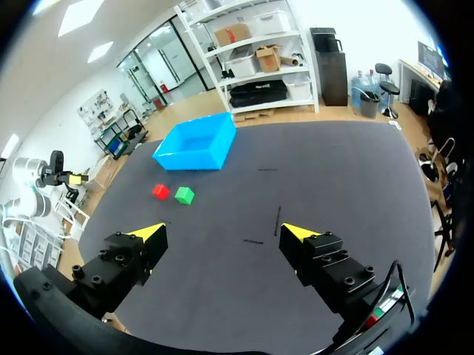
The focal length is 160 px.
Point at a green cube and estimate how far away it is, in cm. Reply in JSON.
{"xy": [185, 196], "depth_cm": 35.1}
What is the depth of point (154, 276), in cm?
25.8
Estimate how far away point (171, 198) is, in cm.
40.2
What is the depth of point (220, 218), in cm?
30.9
